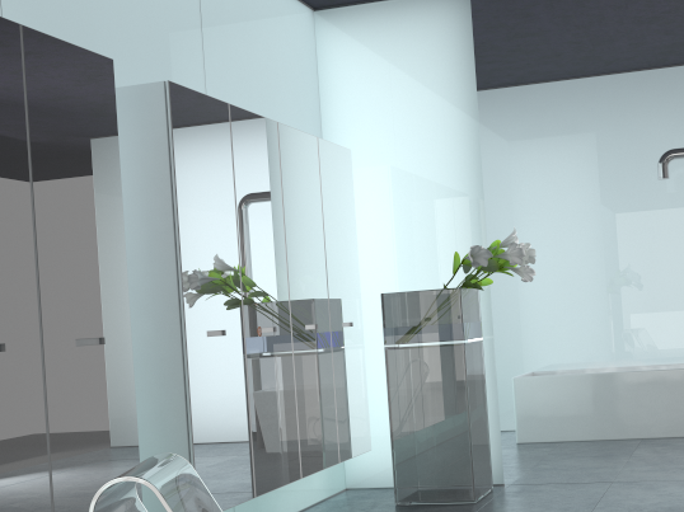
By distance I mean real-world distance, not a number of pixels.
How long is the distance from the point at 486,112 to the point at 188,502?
9291 millimetres

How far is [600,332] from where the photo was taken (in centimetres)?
1190

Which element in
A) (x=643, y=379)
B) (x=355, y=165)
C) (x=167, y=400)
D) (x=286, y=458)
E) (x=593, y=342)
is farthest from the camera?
(x=593, y=342)

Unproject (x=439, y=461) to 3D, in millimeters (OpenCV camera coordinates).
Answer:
(672, 1425, 7720)

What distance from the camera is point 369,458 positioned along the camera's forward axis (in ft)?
28.6

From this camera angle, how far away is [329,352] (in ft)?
24.9

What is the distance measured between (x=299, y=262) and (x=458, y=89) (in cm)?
223

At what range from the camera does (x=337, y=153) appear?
8061 millimetres

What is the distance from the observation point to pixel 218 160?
6228 mm

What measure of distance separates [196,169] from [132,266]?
61cm

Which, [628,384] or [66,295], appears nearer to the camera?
[66,295]

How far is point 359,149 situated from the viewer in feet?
29.0

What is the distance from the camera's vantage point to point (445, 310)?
25.4ft

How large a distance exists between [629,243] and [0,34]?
28.1 feet

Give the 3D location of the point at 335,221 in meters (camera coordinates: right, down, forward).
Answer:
(-0.05, -0.24, 7.89)

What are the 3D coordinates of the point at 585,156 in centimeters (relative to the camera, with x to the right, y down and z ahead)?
(262, -107, 1203)

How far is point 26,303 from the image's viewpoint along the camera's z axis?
14.8ft

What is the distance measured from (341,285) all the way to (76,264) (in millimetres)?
3249

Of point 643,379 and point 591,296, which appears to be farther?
point 591,296

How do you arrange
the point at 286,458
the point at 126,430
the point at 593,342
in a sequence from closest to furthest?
1. the point at 126,430
2. the point at 286,458
3. the point at 593,342

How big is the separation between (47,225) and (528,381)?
711cm

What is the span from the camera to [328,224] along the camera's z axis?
7770mm

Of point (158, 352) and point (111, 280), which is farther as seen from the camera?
point (158, 352)
